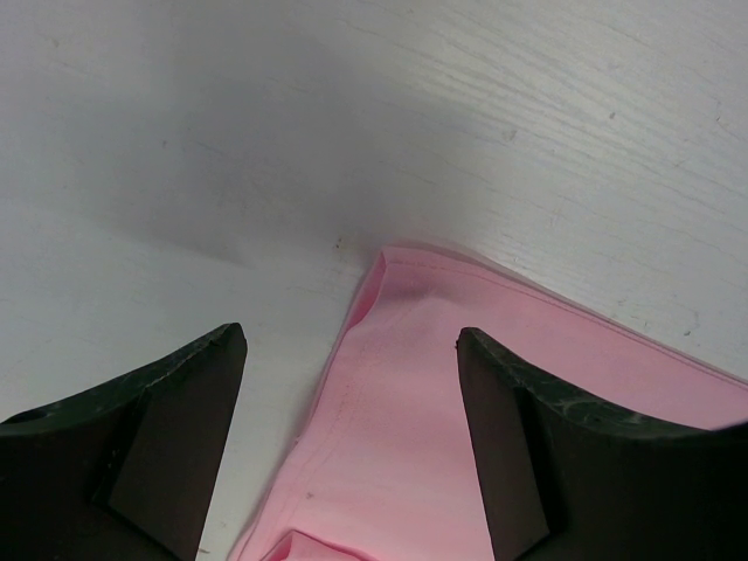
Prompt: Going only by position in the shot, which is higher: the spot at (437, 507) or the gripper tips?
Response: The gripper tips are higher in the shot.

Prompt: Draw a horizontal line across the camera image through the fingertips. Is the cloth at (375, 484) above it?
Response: No.

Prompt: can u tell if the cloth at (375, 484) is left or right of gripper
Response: For the cloth at (375, 484), it's right.

